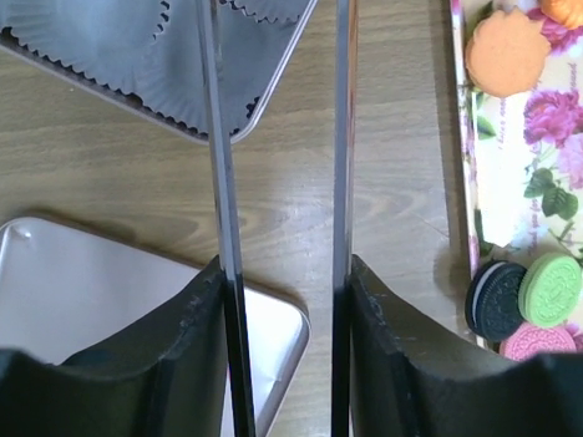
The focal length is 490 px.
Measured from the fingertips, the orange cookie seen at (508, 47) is 166 millimeters away.
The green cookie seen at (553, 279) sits 194 millimeters from the gripper's fingertips.
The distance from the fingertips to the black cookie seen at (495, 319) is 170 millimeters.
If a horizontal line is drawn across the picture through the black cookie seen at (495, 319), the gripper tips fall above it.
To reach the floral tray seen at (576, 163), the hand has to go right.
